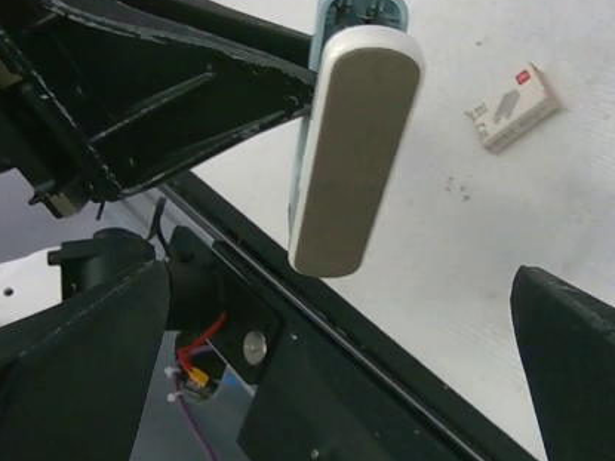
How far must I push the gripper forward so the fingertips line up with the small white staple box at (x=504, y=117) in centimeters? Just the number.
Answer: 19
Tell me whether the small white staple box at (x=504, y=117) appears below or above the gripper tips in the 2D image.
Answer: above
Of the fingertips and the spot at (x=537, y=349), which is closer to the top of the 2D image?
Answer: the fingertips
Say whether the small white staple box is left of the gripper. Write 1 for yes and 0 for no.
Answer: 0
